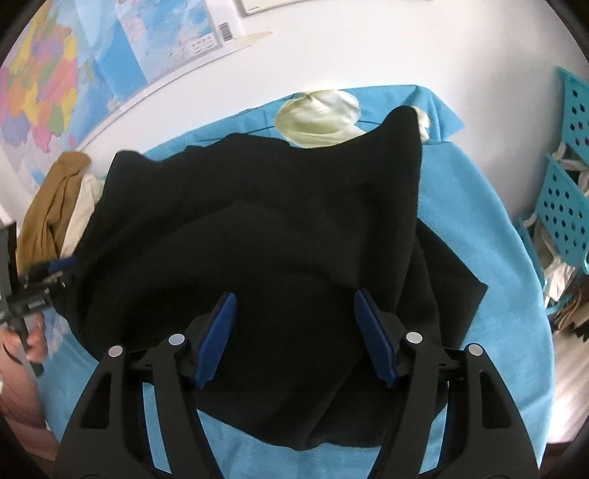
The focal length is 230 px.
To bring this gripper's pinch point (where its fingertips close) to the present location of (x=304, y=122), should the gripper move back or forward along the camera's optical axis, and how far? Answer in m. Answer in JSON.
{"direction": "forward", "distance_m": 0.133}

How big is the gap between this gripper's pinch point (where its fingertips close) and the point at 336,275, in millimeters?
28

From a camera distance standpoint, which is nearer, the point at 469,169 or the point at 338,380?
the point at 338,380

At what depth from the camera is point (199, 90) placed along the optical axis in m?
0.238

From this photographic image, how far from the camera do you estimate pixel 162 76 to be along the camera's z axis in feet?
0.691

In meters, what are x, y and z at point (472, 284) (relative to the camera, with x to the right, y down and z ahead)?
(0.104, 0.025, 0.104)

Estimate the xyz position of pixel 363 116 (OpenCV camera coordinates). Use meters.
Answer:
(0.087, -0.162, 0.255)

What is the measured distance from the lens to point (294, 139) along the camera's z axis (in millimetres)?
275

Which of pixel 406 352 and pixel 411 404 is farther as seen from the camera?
pixel 406 352

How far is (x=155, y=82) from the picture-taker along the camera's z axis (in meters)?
0.216

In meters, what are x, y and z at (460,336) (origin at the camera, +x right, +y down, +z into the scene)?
(0.090, 0.052, 0.092)

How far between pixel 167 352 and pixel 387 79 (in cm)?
34.1

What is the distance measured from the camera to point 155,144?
0.298 metres

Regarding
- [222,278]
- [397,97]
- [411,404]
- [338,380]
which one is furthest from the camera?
[397,97]

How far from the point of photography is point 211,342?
0.080 metres

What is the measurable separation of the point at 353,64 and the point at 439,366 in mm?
307

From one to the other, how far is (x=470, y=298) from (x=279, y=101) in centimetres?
28.7

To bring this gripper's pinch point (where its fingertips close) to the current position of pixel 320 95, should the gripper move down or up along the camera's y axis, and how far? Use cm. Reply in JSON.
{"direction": "up", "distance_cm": 22.0}

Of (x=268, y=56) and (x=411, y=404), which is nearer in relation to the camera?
(x=411, y=404)

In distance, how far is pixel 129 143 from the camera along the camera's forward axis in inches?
11.35

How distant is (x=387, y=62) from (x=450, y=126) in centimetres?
14.8

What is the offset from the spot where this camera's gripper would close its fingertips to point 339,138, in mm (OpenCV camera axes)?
(53, -167, 135)

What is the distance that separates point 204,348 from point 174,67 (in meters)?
0.328

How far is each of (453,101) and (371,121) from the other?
0.158 meters

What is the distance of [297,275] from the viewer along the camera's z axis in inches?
4.88

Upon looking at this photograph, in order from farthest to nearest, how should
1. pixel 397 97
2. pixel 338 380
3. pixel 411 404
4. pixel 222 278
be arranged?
pixel 397 97 → pixel 222 278 → pixel 338 380 → pixel 411 404

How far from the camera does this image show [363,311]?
0.100 metres
